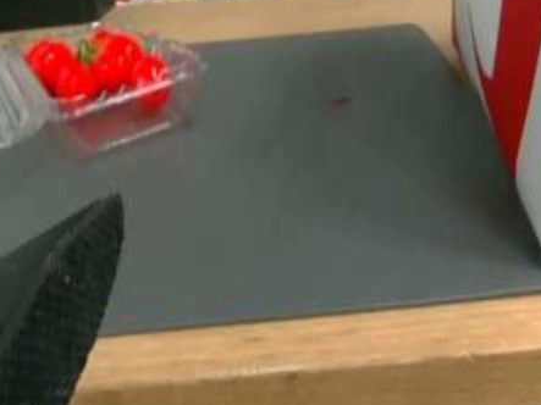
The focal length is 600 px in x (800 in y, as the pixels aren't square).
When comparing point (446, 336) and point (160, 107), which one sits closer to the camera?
point (446, 336)

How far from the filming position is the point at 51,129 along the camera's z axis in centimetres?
38.2

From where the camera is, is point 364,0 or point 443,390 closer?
point 443,390

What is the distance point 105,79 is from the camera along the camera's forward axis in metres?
0.429

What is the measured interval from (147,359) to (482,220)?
0.148 meters

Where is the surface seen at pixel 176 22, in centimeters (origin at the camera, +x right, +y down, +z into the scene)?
(-10.5, -15.4, 68.9)

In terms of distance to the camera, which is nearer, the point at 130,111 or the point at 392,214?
the point at 392,214

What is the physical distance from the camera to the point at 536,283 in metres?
0.213

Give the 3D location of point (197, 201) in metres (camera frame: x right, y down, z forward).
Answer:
(-0.036, 0.000, 0.307)

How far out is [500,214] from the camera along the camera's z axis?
0.845 feet

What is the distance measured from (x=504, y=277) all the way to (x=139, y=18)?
597mm

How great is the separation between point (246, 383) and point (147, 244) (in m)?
0.097

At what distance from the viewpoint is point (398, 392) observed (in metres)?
0.195

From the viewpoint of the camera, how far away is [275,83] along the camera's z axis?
0.455m

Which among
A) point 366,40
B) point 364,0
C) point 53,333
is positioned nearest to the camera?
point 53,333

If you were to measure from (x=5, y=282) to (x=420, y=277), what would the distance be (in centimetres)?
16.7

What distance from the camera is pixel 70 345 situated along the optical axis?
0.102 metres

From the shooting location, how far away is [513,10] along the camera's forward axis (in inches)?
9.75

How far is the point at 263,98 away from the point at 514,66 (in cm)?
21.2

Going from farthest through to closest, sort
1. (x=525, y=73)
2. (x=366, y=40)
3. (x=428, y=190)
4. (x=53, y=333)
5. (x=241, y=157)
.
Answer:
(x=366, y=40), (x=241, y=157), (x=428, y=190), (x=525, y=73), (x=53, y=333)

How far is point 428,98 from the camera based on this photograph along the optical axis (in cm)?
39.3

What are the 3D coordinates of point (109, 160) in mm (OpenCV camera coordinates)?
(-94, -19, 361)

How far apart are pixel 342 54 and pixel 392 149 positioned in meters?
0.196
